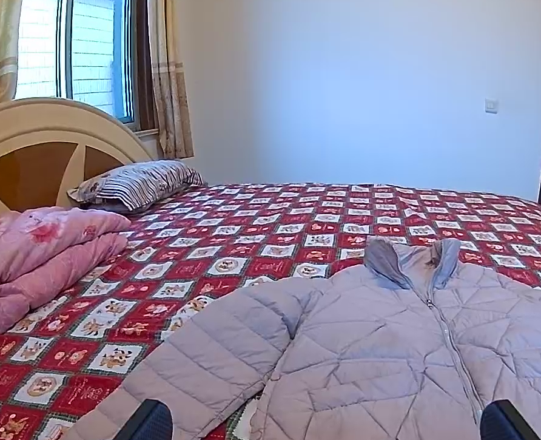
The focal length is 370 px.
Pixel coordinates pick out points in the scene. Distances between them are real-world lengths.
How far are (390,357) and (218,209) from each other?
3.387 ft

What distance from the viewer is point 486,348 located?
41.4cm

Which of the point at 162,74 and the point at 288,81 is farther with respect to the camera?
the point at 288,81

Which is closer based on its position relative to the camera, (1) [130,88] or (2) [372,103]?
(1) [130,88]

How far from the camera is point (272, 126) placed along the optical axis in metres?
2.48

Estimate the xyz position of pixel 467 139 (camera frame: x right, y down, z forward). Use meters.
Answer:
(1.276, -0.593, 2.226)

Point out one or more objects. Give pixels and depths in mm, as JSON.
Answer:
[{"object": "pale lilac quilted jacket", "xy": [406, 380], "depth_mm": 386}, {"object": "folded pink quilt", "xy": [24, 265], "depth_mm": 719}, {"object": "bed", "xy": [261, 235], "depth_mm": 1049}, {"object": "striped pillow", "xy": [139, 183], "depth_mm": 1446}]

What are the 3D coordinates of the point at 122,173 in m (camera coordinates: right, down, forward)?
(-0.618, -0.214, 1.482)

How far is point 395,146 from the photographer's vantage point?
2.35 metres

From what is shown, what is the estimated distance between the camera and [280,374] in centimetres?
43.6

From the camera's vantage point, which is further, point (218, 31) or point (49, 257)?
point (218, 31)

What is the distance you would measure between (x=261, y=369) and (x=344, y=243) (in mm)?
548

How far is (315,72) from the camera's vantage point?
2324 mm

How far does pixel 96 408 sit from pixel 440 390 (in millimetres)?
427

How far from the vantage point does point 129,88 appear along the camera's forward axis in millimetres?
2010

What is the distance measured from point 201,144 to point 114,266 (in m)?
1.78

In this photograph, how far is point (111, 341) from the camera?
1.887 feet

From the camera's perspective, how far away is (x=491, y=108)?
2.12 meters
